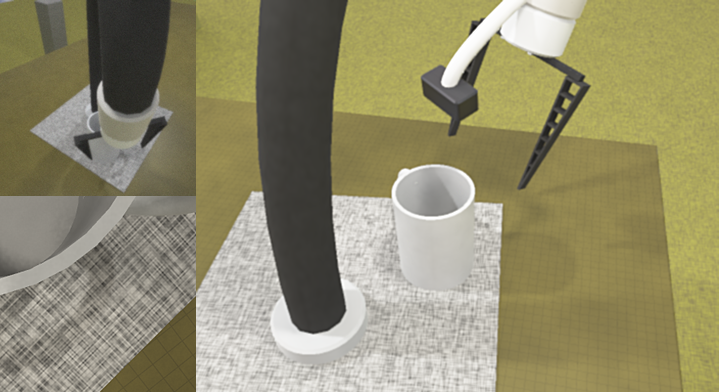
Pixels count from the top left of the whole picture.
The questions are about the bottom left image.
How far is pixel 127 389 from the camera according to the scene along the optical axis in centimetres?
18.9

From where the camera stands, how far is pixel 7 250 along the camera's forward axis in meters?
0.168

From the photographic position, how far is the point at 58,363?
0.179 metres

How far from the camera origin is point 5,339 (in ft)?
0.571

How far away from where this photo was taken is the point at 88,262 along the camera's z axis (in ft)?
0.588
